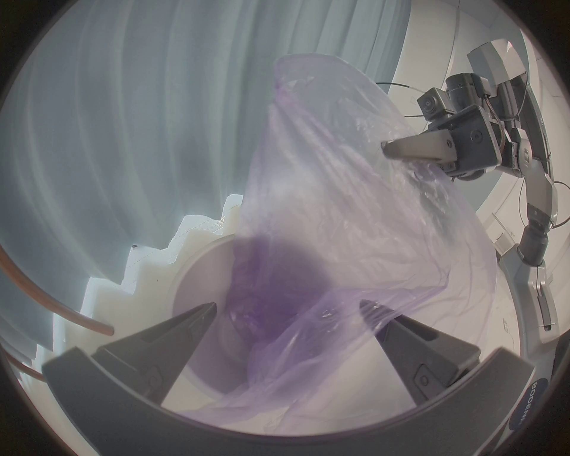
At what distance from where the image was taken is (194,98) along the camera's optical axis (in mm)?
260

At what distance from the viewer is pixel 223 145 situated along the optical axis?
0.418 meters

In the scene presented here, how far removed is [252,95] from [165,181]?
35.5 cm

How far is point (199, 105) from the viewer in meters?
0.274

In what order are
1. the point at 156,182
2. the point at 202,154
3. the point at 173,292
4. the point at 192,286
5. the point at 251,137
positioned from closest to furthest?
the point at 173,292 → the point at 192,286 → the point at 156,182 → the point at 202,154 → the point at 251,137

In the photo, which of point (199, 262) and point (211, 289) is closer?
point (199, 262)

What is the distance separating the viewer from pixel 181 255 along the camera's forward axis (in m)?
0.429

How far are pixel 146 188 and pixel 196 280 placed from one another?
258mm

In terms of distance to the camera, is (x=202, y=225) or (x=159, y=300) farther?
(x=202, y=225)

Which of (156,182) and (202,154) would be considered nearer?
(156,182)

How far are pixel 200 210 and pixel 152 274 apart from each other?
0.260 meters

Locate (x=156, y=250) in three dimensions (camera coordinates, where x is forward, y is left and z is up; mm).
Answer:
(413, 424, -71)

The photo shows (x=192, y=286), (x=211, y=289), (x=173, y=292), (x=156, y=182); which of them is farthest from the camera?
(x=156, y=182)

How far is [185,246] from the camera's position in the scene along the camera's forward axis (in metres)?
0.452

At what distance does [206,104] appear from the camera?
276 millimetres

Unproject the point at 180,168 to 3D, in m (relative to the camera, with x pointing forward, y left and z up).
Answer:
(0.368, 0.296, 0.170)

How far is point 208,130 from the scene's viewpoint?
0.319 meters

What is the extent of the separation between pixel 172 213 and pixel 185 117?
0.891 ft

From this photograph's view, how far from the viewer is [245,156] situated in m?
0.517

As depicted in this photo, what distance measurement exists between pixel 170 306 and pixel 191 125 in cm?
39.9

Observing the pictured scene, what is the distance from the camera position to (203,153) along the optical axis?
1.177 feet

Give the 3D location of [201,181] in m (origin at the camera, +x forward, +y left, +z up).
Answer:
(0.418, 0.251, 0.141)

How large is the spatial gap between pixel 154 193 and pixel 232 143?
0.274m
